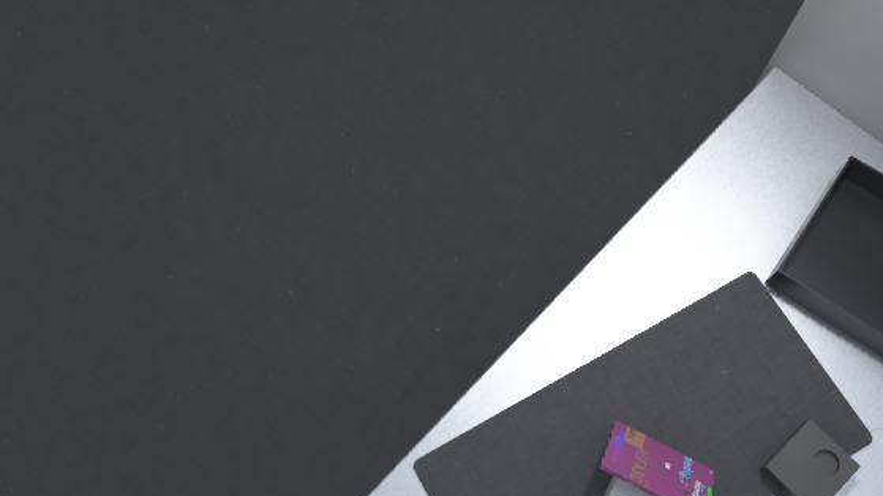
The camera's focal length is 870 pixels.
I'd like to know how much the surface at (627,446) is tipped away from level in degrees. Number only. 50
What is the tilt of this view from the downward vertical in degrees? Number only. 21
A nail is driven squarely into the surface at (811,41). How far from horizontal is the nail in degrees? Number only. 0
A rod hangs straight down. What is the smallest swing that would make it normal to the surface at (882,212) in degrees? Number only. 1
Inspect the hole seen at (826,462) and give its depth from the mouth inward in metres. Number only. 0.006
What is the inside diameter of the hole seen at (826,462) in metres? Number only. 0.027
